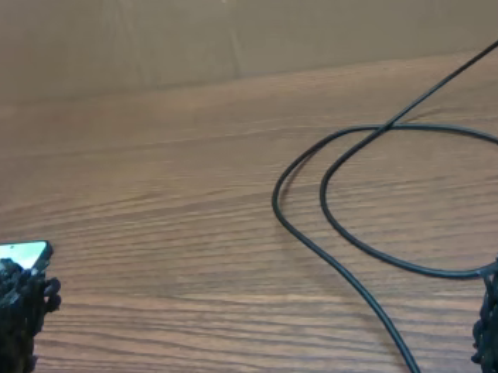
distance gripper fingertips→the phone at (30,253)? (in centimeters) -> 36.5 cm.
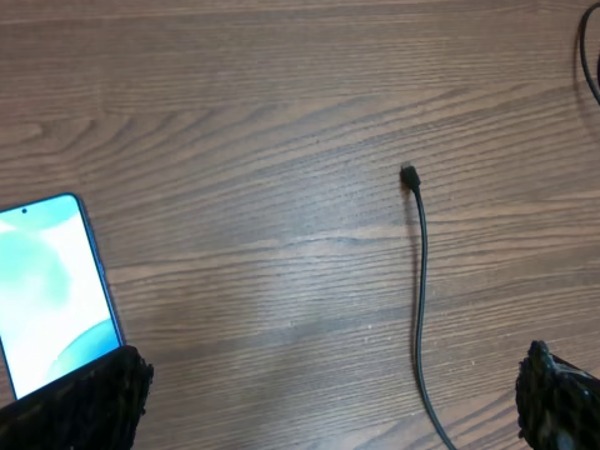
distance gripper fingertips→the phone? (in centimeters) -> 28.2 cm.
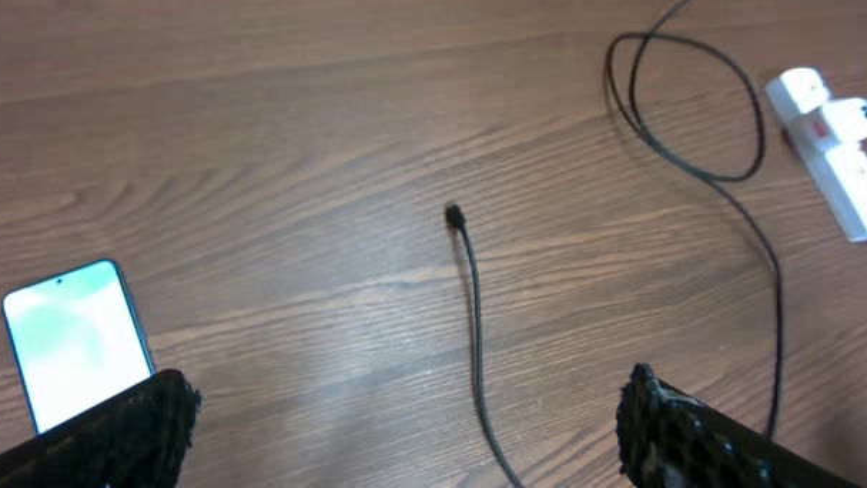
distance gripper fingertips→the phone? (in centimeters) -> 32.2 cm.
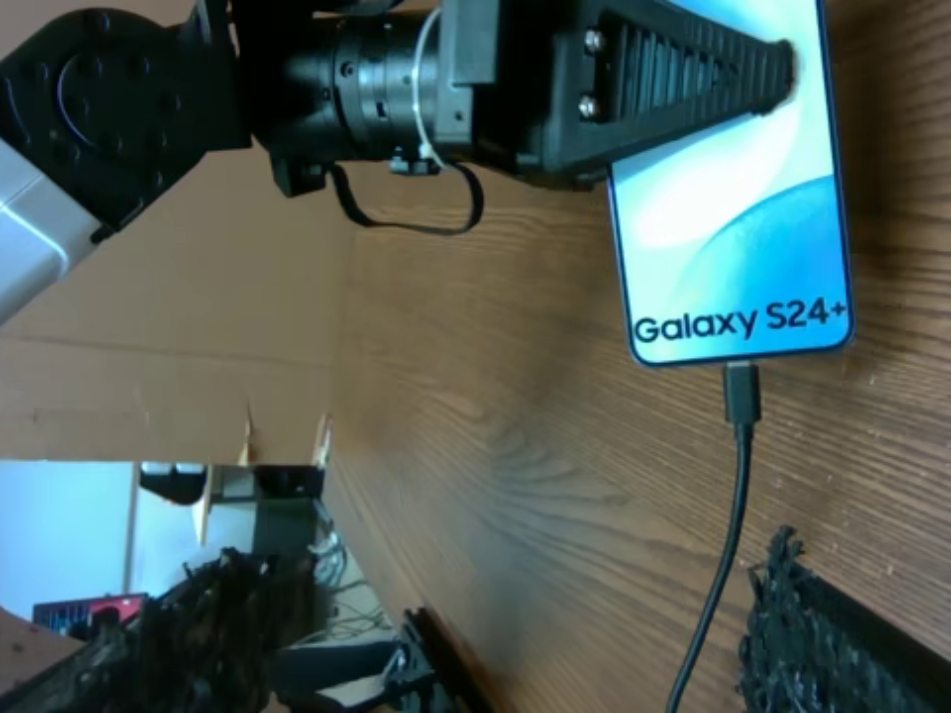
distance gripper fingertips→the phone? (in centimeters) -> 15.9 cm.
